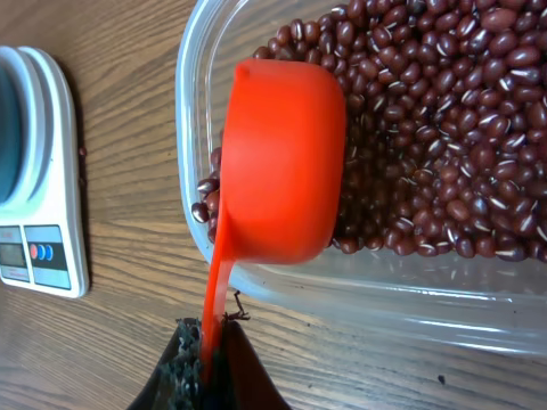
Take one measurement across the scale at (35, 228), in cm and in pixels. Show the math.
Physical size ~ 20.9 cm
Edge pixels: (22, 47), (41, 290)
Apparent size = sqrt((41 - 22)**2 + (290 - 47)**2) = 244 px
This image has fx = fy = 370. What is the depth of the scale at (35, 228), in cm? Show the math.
Distance from the camera = focal length * physical size / apparent size = 370 * 20.9 / 244 = 31.7 cm
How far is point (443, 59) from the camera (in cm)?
12.2
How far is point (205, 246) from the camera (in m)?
0.131
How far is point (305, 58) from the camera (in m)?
0.141
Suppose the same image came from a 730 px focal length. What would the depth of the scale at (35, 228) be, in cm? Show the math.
Distance from the camera = focal length * physical size / apparent size = 730 * 20.9 / 244 = 62.5 cm
